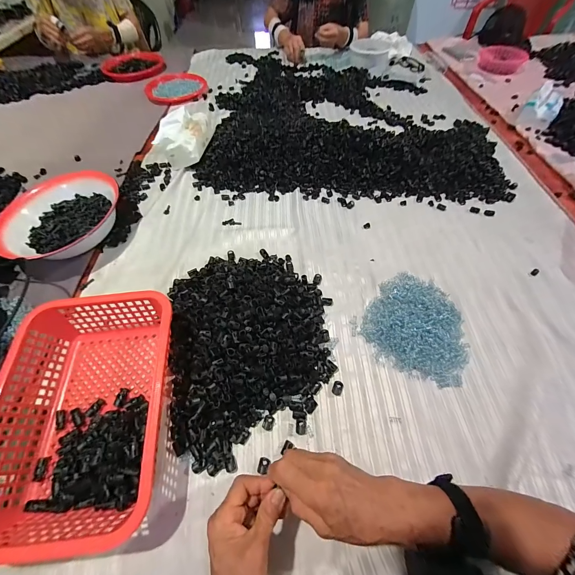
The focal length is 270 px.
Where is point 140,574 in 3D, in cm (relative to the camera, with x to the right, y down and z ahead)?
(-16.9, 33.1, 31.4)

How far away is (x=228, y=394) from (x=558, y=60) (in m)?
1.640

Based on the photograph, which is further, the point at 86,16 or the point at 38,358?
the point at 86,16

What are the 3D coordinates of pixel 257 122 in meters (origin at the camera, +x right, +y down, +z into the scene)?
(-0.082, -0.454, 0.751)

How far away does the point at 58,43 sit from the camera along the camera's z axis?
1.025 m

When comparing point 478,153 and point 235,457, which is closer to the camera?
point 235,457

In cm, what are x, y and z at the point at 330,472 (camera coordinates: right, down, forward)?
(4.1, 17.8, 26.1)

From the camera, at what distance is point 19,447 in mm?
358

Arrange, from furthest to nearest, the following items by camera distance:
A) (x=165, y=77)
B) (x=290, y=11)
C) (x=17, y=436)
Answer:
(x=290, y=11) > (x=165, y=77) > (x=17, y=436)

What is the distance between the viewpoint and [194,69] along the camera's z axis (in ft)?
3.719

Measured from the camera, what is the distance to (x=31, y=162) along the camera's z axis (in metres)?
0.777

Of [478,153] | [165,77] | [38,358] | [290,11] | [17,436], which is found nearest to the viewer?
[17,436]

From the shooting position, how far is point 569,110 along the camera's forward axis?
819 millimetres

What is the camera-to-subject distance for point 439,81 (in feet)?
3.223

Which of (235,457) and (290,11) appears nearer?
(235,457)

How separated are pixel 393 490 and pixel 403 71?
4.292 ft

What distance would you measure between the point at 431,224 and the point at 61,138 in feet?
3.642

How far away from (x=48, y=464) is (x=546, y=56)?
1.920 metres

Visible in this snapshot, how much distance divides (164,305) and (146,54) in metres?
1.269

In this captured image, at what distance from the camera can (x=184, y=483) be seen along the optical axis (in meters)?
0.364

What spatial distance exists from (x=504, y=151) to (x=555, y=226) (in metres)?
0.273

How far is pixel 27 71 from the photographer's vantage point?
1.062m

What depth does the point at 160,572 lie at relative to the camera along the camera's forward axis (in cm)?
31.6
